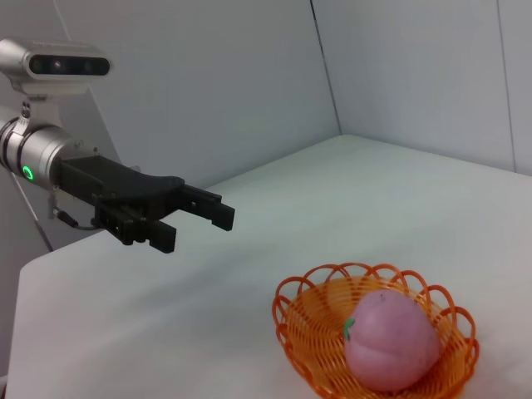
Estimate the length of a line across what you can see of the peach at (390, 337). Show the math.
Physical size ≈ 6.2 cm
Endpoints: (350, 367), (425, 313)
Apparent size = √((425 - 350)² + (367 - 313)²) = 92 px
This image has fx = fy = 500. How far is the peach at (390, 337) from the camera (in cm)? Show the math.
Distance from the camera = focal length · physical size / apparent size = 500 · 6.2 / 92 = 33.7 cm
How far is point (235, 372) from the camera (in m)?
0.408
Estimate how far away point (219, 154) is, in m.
0.893
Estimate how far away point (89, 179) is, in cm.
39.9
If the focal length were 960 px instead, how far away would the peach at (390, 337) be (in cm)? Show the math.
Distance from the camera = focal length · physical size / apparent size = 960 · 6.2 / 92 = 64.7 cm
